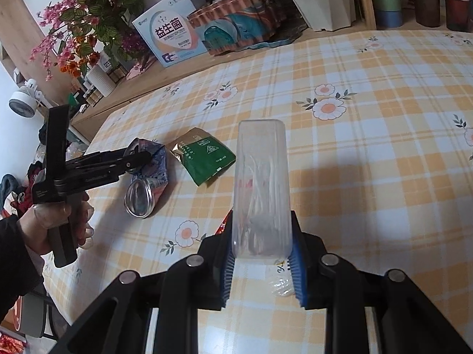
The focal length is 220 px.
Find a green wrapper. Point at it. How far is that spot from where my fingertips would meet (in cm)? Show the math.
Where the fingertips would meet: at (263, 225), depth ≈ 12.9 cm
Green wrapper: at (201, 153), depth ≈ 25.6 cm
Ahead = object depth - fingertip depth = 25.6 - 12.9 = 12.7 cm
Right of the fingertips ≈ -7.1 cm
Down from the fingertips ≈ -4.9 cm
Total distance = √(ahead² + right² + down²) = √(12.7² + (-7.1)² + (-4.9)²) = 15.4 cm
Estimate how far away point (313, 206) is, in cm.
18.3
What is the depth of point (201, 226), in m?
0.213
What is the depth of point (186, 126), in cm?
33.6
